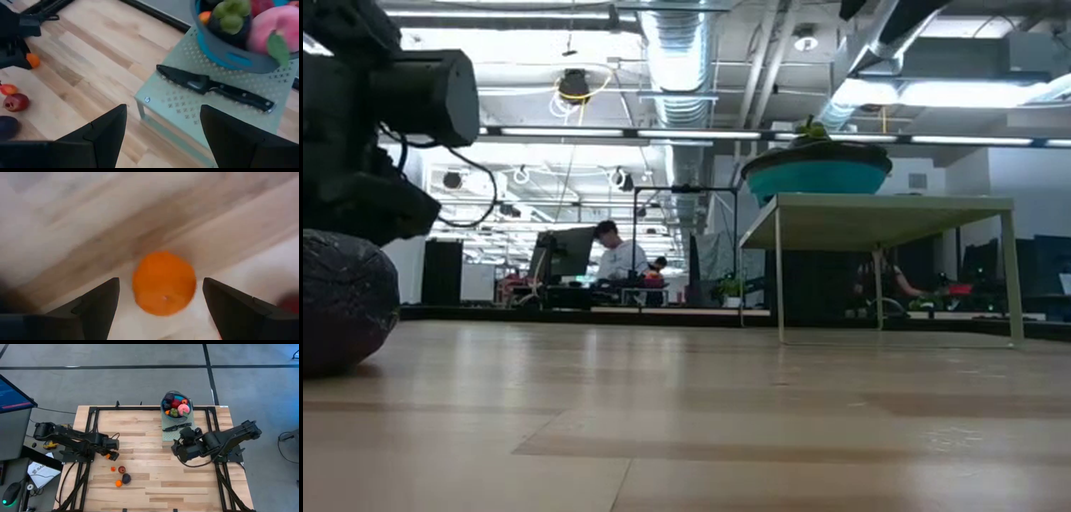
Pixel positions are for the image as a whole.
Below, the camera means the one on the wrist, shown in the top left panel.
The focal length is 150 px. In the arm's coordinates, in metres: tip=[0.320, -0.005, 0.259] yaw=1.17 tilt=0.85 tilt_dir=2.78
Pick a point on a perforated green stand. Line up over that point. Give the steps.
Perforated green stand: at (177, 107)
Where the gripper would land: (158, 148)
Error right in the picture ~ 0.031 m
Error up in the picture ~ 0.051 m
Picture right, in the arm's axes = (cos(yaw), sin(yaw)) = (cos(1.17), sin(1.17)) = (0.390, 0.921)
Picture up, in the arm's axes = (-sin(yaw), cos(yaw)) = (-0.921, 0.390)
Move = error right * picture right + error up * picture up = 0.031 * (0.390, 0.921) + 0.051 * (-0.921, 0.390) = (-0.035, 0.048) m
New position = tip + move = (0.320, -0.005) + (-0.035, 0.048) = (0.285, 0.043) m
Length of the move = sqrt((-0.035)**2 + 0.048**2) = 0.059 m
Lined up to begin with (within 0.02 m)? 0.059 >= 0.02, so no
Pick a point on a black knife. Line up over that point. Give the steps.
Black knife: at (215, 86)
Where the gripper would land: (158, 148)
Error right in the picture ~ 0.094 m
Error up in the picture ~ 0.082 m
Picture right, in the arm's axes = (cos(yaw), sin(yaw)) = (cos(1.17), sin(1.17)) = (0.390, 0.921)
Picture up, in the arm's axes = (-sin(yaw), cos(yaw)) = (-0.921, 0.390)
Move = error right * picture right + error up * picture up = 0.094 * (0.390, 0.921) + 0.082 * (-0.921, 0.390) = (-0.039, 0.119) m
New position = tip + move = (0.320, -0.005) + (-0.039, 0.119) = (0.281, 0.114) m
Length of the move = sqrt((-0.039)**2 + 0.119**2) = 0.125 m
Lined up to begin with (within 0.02 m)? 0.125 >= 0.02, so no
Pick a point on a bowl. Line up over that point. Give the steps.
Bowl: at (234, 59)
Where the gripper would land: (158, 148)
Error right in the picture ~ 0.098 m
Error up in the picture ~ 0.089 m
Picture right, in the arm's axes = (cos(yaw), sin(yaw)) = (cos(1.17), sin(1.17)) = (0.390, 0.921)
Picture up, in the arm's axes = (-sin(yaw), cos(yaw)) = (-0.921, 0.390)
Move = error right * picture right + error up * picture up = 0.098 * (0.390, 0.921) + 0.089 * (-0.921, 0.390) = (-0.044, 0.125) m
New position = tip + move = (0.320, -0.005) + (-0.044, 0.125) = (0.276, 0.120) m
Length of the move = sqrt((-0.044)**2 + 0.125**2) = 0.133 m
Lined up to begin with (within 0.02 m)? 0.133 >= 0.02, so no
